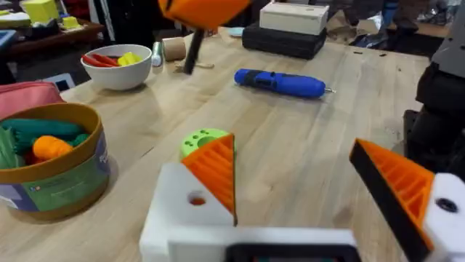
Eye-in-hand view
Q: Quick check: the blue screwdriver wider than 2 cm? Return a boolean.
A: true
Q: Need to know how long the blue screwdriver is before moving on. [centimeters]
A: about 23 cm
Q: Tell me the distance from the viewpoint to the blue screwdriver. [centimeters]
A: about 57 cm
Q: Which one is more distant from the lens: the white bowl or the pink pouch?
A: the white bowl
